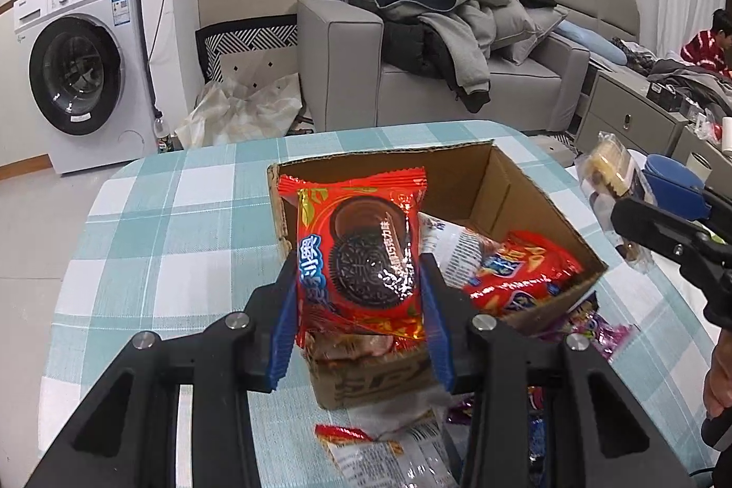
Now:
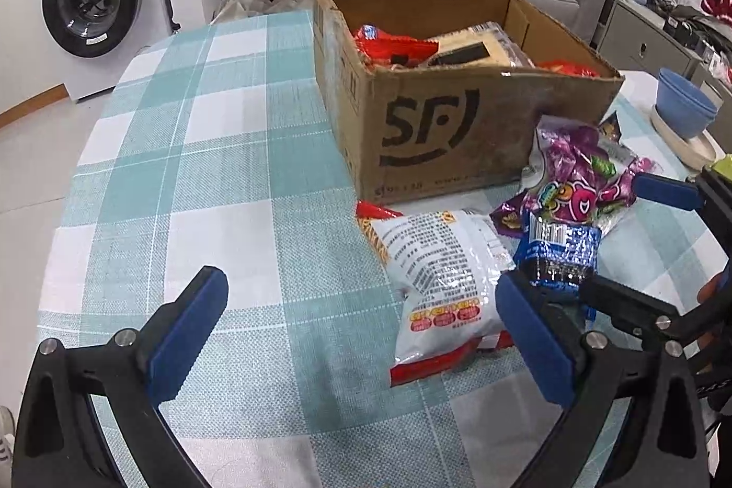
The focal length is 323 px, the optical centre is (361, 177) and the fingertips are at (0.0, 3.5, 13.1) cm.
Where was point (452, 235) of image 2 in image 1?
[398, 469]
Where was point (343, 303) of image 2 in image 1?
out of view
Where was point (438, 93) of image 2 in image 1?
[387, 370]
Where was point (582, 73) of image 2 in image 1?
[563, 269]
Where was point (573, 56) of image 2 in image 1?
[555, 232]
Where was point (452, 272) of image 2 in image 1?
out of view
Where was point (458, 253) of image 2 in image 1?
[401, 486]
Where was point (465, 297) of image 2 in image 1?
out of view
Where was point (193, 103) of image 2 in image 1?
[160, 264]
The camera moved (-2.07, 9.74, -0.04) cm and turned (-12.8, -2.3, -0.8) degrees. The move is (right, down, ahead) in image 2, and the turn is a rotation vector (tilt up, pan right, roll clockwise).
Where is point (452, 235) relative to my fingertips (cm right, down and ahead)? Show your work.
In image 1: (398, 469)
Lens distortion: too large to triangulate
Estimated depth ≈ 15.5 cm
Right of the camera ≈ 4.6 cm
Down from the camera ≈ 2.9 cm
From the fingertips = (right, down, depth) - fingertips = (4.6, 2.9, 15.5) - (0.0, 3.5, 13.1) = (4.6, -0.6, 2.4) cm
Would the fingertips close on that exact spot? no
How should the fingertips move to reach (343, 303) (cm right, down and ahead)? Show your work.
In image 1: out of view, so can't triangulate
Estimated depth ≈ 17.5 cm
Right of the camera ≈ -1.0 cm
Down from the camera ≈ 7.2 cm
From the fingertips = (right, down, depth) - fingertips = (-1.0, 7.2, 17.5) - (0.0, 3.5, 13.1) = (-1.0, 3.7, 4.4) cm
Would the fingertips close on that exact spot? no
